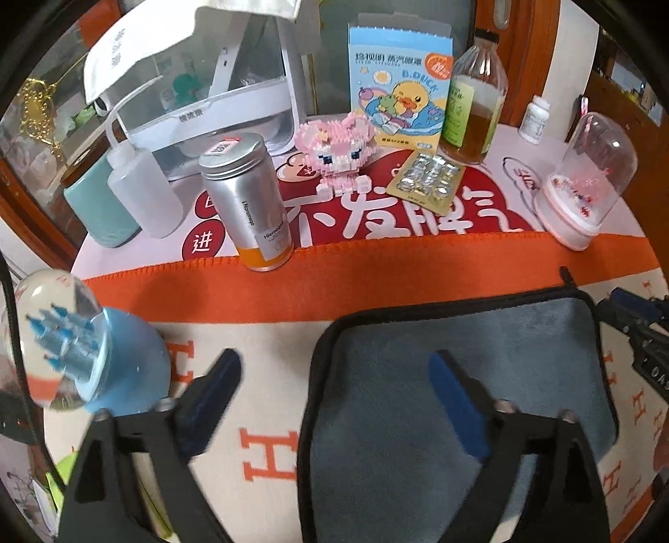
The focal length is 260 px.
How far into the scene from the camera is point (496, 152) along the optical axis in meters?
0.32

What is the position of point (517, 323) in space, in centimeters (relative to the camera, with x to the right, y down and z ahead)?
(15.7, 3.4, 17.7)

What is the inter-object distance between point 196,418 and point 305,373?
121 mm

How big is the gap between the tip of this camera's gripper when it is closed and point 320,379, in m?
0.04

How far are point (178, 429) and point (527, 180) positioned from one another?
1.495ft

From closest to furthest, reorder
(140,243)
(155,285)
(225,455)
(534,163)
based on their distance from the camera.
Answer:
(225,455) < (155,285) < (140,243) < (534,163)

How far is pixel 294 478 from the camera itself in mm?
145

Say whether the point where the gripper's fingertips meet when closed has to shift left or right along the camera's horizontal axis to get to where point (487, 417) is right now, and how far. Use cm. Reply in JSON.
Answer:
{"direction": "right", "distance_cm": 4.8}

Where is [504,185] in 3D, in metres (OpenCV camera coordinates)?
(0.234, -0.133, 0.276)

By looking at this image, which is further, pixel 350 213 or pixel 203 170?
pixel 350 213

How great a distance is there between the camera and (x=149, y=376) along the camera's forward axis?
0.15 metres

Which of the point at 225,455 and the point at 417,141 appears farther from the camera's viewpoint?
the point at 417,141

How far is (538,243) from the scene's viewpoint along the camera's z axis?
0.23 metres

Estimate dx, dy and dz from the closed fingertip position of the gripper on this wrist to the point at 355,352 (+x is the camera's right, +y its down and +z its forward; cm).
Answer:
(1.6, 1.4, 4.6)

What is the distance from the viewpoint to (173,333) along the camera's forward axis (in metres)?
0.20

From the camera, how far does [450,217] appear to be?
249mm

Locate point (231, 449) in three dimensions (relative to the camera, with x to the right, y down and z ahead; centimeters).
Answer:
(-7.7, 12.6, 15.5)

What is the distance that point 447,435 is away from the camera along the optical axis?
0.466 ft

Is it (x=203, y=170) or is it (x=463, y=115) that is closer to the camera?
(x=203, y=170)

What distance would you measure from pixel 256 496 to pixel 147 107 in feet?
1.42

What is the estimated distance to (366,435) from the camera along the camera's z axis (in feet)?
0.48

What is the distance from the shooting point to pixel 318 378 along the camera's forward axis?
0.16 m

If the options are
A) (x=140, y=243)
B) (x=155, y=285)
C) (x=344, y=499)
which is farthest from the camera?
(x=140, y=243)

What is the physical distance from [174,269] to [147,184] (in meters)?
0.10

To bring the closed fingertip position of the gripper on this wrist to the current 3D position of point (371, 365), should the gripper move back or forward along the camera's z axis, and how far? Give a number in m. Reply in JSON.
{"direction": "forward", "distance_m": 0.042}

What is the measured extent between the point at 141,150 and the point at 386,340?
0.31 metres

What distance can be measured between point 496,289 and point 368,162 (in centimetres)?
21.3
